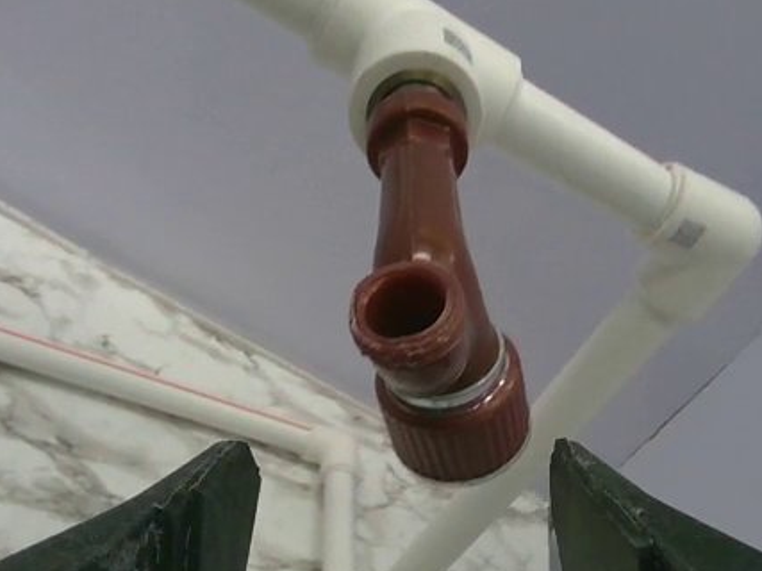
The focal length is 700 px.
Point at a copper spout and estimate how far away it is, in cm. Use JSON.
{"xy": [450, 377], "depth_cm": 13.2}
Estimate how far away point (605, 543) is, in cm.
10.2
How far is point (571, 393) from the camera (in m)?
0.321
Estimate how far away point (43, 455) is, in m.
0.482
